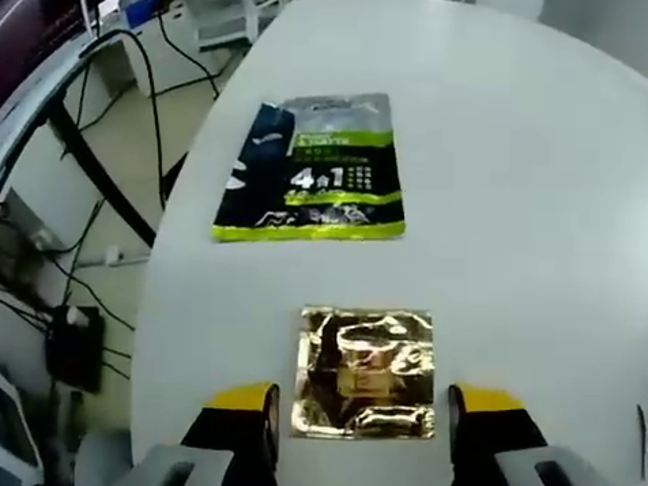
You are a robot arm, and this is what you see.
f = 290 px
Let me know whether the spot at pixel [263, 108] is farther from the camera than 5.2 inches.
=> Yep.
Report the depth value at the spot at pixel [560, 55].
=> 14.8 inches.
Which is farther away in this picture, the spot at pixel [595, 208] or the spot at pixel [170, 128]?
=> The spot at pixel [170, 128].
